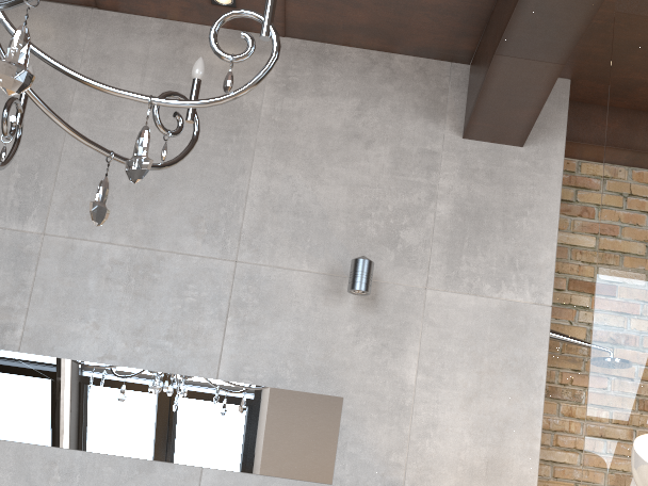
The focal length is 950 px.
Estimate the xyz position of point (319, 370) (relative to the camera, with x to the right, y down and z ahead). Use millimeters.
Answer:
(-21, 561, 4138)

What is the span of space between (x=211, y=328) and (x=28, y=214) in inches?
38.5

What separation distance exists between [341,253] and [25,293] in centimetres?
141

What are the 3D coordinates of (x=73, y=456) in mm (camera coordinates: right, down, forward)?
(-1066, 908, 3996)

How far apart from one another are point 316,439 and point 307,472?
5.7 inches

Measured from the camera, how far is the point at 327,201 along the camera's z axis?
14.3 ft

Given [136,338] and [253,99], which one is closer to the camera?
[136,338]

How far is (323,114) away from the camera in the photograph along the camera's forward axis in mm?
4476

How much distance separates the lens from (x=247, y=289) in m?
4.23

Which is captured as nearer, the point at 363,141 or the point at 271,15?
the point at 271,15

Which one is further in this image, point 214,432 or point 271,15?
point 214,432

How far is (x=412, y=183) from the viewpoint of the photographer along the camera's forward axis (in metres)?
4.40

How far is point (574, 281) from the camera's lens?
4736 mm

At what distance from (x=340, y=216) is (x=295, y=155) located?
0.36m

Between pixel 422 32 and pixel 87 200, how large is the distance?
1.70 meters

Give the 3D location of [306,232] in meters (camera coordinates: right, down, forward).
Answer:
(-0.08, -0.04, 4.31)

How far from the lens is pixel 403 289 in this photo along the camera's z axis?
4253 mm

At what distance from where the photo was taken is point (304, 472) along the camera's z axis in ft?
13.1

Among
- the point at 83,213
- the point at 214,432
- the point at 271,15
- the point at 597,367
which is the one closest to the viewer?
the point at 271,15

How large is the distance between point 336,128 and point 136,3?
1.09 meters

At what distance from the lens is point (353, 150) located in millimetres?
4430

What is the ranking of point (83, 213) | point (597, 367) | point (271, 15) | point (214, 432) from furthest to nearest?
point (83, 213) → point (214, 432) → point (597, 367) → point (271, 15)

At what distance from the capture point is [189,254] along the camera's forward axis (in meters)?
4.27
